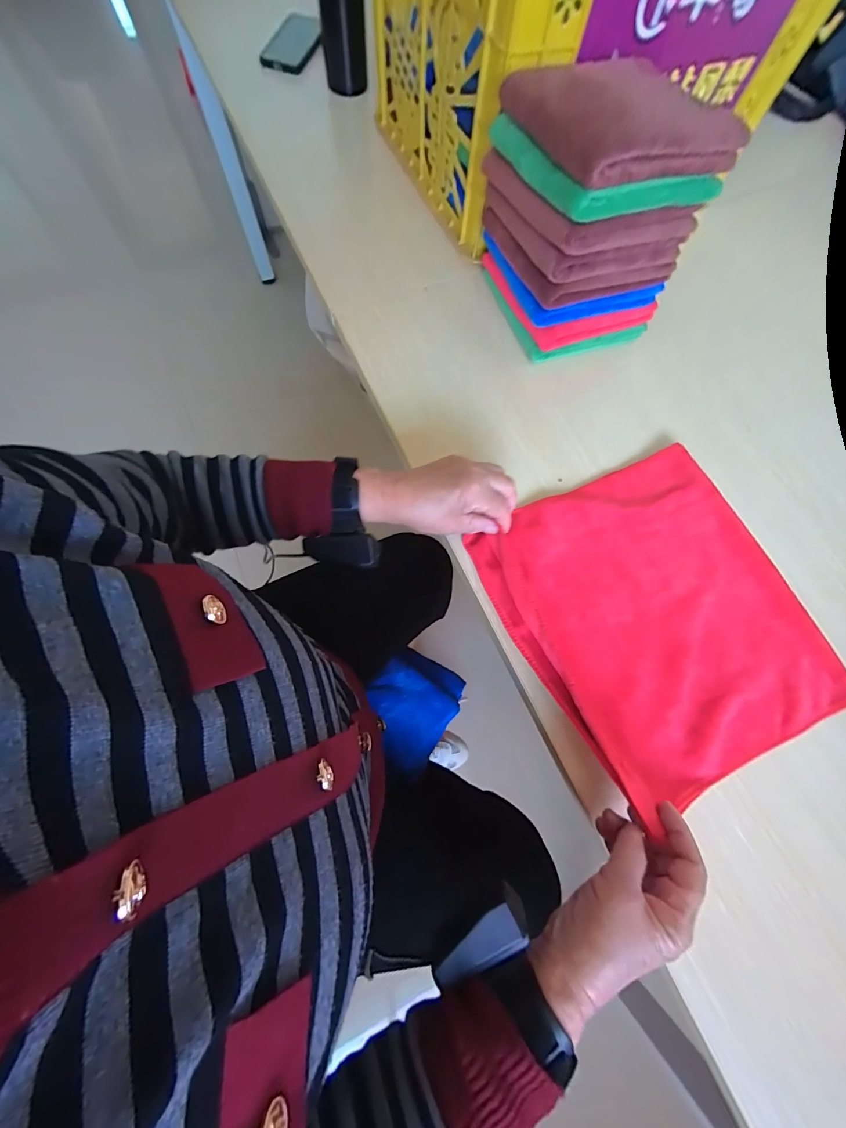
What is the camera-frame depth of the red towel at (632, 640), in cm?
39.9
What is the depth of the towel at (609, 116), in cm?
36.3
